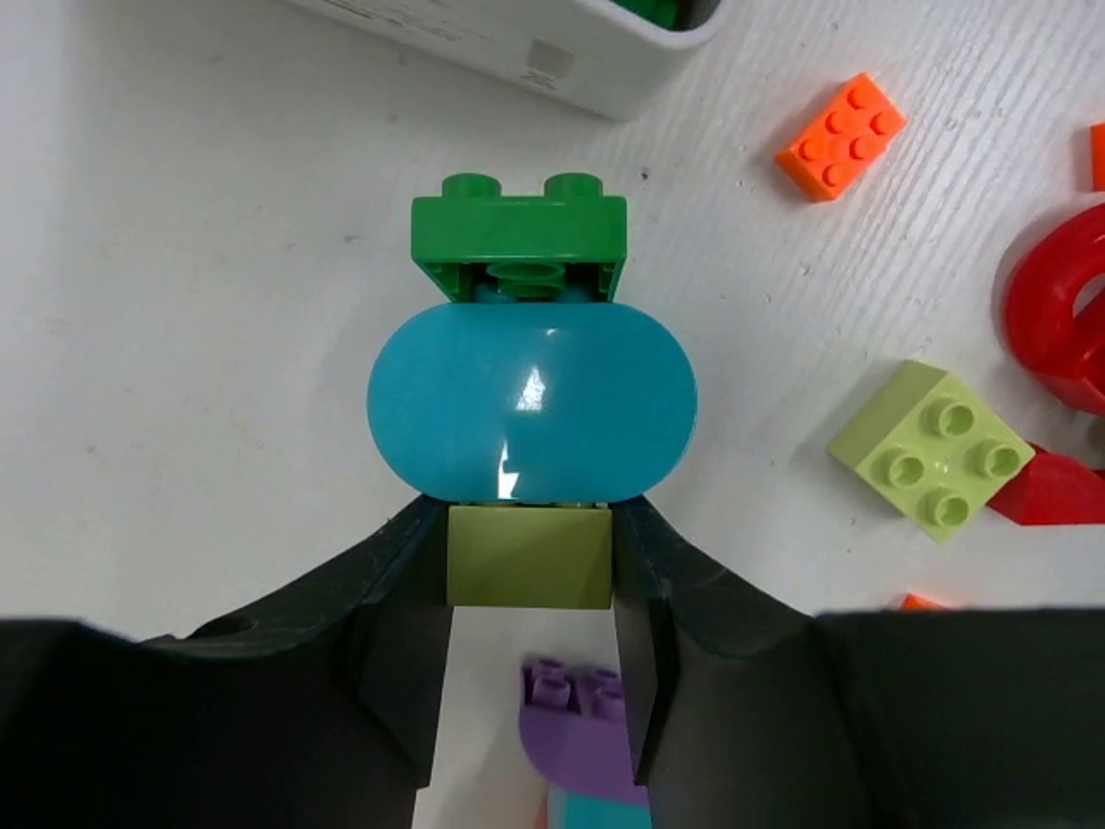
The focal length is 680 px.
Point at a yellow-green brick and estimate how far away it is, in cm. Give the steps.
Position in the image: (929, 448)
Edge pixels: (874, 397), (987, 502)
Size in pixels = √((987 - 874)² + (502 - 397)²) = 154 px
Real size ≈ 3.6 cm
Depth = focal length × real size / size in pixels = 680 × 3.6 / 154 = 15.9 cm
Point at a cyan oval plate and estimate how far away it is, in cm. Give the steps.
Position in the image: (520, 401)
Edge pixels: (368, 403), (696, 403)
Size in pixels = 696 - 368 = 328 px
Real size ≈ 6.2 cm
Depth = focal length × real size / size in pixels = 680 × 6.2 / 328 = 12.9 cm
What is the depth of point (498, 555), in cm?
12.9
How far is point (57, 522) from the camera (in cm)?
18.6
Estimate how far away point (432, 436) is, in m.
0.128
